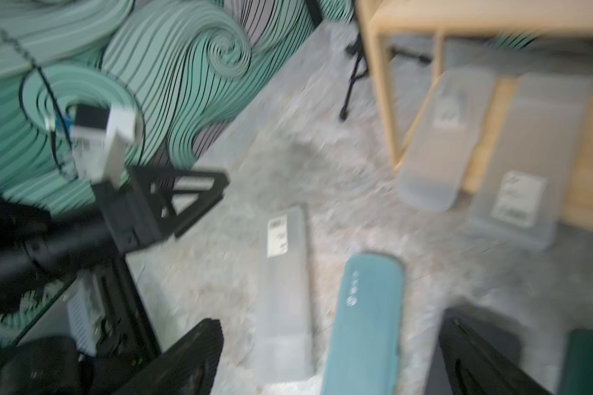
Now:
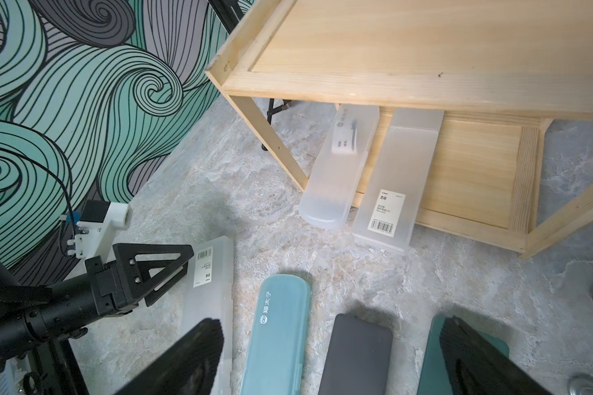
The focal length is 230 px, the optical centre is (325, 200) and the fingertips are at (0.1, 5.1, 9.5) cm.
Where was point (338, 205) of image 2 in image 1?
[443, 185]
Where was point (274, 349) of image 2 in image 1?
[364, 334]
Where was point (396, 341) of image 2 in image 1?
[521, 350]
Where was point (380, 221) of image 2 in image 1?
[510, 208]
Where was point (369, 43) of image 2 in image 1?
out of view
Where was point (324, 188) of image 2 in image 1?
[423, 165]
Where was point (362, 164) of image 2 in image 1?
[473, 142]
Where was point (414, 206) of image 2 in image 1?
[555, 194]
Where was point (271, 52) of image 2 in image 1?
out of view
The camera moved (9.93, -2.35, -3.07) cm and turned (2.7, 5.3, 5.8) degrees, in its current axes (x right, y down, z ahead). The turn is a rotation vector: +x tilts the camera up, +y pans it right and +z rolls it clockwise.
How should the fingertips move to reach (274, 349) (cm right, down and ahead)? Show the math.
Same point in image 1: (364, 334)
Lens distortion: small
Without the rotation = (364, 334) rotated by (-2.7, -5.3, -5.8) degrees = (357, 343)
Shift in x = 357 - 274 = 83 px
Pixels from centre = 357 - 325 = 32 px
Depth = (focal length * move right - pixels from centre * move ahead) / shift = (230 * 9.93 - 32 * (-3.07)) / 83 = (2283.9 - (-98.24)) / 83 = 2382.14 / 83 = 28.7 cm
Right of the camera ≈ -6.4 cm
Down from the camera ≈ 17.4 cm
From the fingertips = (right, down, depth) - fingertips = (-6.4, 17.4, 28.7) - (0.1, 5.1, 9.5) = (-6.5, 12.3, 19.2) cm
Between the fingers? no
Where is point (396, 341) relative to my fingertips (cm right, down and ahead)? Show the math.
Same point in image 1: (521, 350)
Lens distortion: small
Without the rotation = (521, 350) rotated by (-2.7, -5.3, -5.8) degrees = (505, 335)
Shift in x = 505 - 396 = 109 px
Pixels from centre = 505 - 325 = 180 px
Depth = (focal length * move right - pixels from centre * move ahead) / shift = (230 * 9.93 - 180 * (-3.07)) / 109 = (2283.9 - (-552.6)) / 109 = 2836.5 / 109 = 26.0 cm
Right of the camera ≈ 8.0 cm
Down from the camera ≈ 14.9 cm
From the fingertips = (right, down, depth) - fingertips = (8.0, 14.9, 26.0) - (0.1, 5.1, 9.5) = (7.9, 9.8, 16.5) cm
Between the fingers? no
